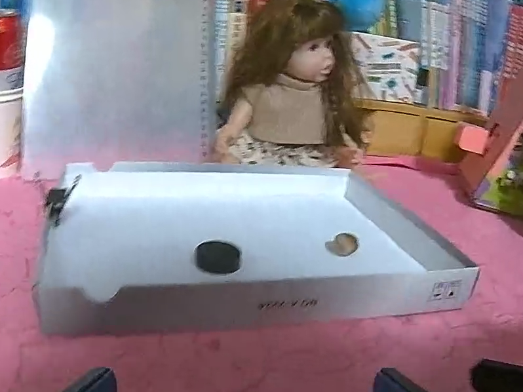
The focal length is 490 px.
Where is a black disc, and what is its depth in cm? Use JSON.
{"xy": [217, 257], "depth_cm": 35.4}
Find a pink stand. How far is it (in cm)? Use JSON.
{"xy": [516, 111], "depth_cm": 53.9}
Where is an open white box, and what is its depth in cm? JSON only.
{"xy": [252, 301], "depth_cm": 28.8}
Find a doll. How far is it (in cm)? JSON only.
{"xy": [298, 98], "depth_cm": 56.0}
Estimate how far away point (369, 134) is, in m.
0.625
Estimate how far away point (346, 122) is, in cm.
58.3
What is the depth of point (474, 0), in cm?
67.2
